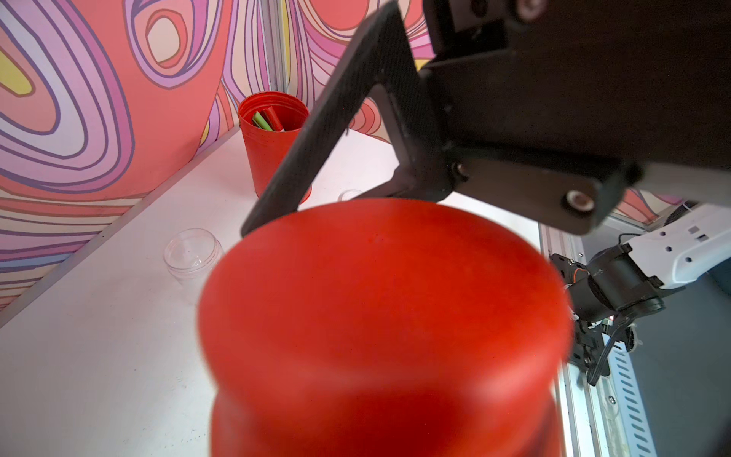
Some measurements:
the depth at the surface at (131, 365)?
That's 0.307 meters.

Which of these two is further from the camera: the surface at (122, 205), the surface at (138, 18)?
Probably the surface at (122, 205).

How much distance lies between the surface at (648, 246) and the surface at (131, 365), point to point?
Estimated: 0.660 meters.

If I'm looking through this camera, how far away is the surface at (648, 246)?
Looks like 0.329 meters.

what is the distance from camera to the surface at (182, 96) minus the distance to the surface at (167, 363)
The surface at (182, 96) is farther by 0.159 meters.

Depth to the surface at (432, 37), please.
About 0.087 meters.

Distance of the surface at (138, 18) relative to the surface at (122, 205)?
Best guess: 0.272 meters.

